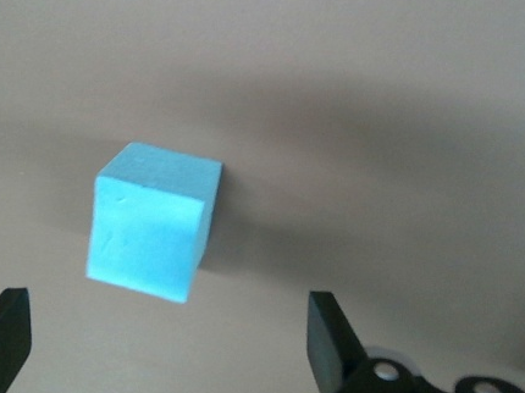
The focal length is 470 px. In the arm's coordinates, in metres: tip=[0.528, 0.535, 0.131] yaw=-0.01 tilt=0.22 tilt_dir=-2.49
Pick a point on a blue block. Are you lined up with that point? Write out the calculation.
Blue block: at (154, 201)
Spot straight below the gripper: (213, 198)
Offset right in the picture ≈ -0.028 m
Offset up in the picture ≈ 0.003 m
Picture right, in the arm's axes = (cos(yaw), sin(yaw)) = (cos(-0.01), sin(-0.01)) = (1.000, -0.010)
Picture up, in the arm's axes = (-sin(yaw), cos(yaw)) = (0.010, 1.000)
Move = offset right × picture right + offset up × picture up = -0.028 × (1.000, -0.010) + 0.003 × (0.010, 1.000) = (-0.028, 0.003) m
Goal = tip + move = (0.528, 0.535) + (-0.028, 0.003) = (0.500, 0.538) m
Distance to move = √((-0.028)² + 0.003²) = 0.028 m
Lined up (within 0.02 m)? 0.028 ≥ 0.02, so no
